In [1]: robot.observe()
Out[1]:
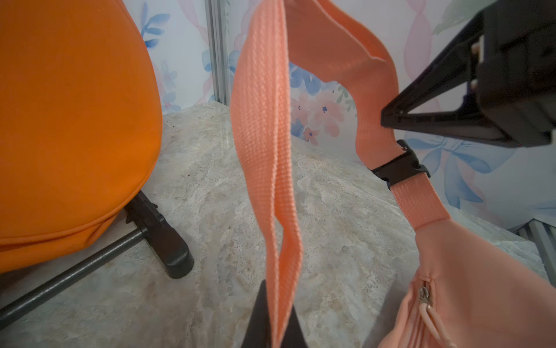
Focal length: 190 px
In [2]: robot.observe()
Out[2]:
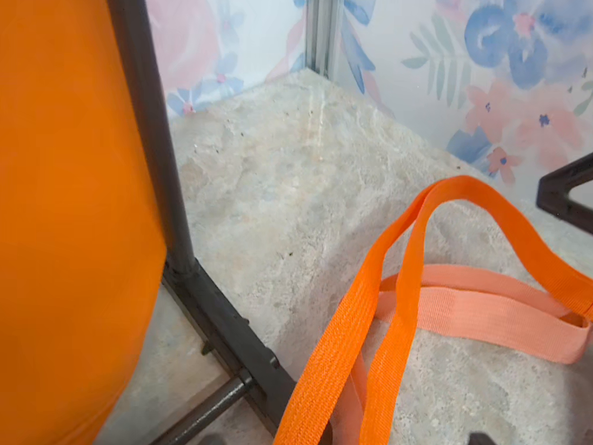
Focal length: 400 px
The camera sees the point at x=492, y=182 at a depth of 45 cm.
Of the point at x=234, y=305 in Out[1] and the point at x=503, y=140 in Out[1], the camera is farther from the point at x=234, y=305 in Out[1].
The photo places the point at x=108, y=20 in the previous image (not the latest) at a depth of 17 cm.
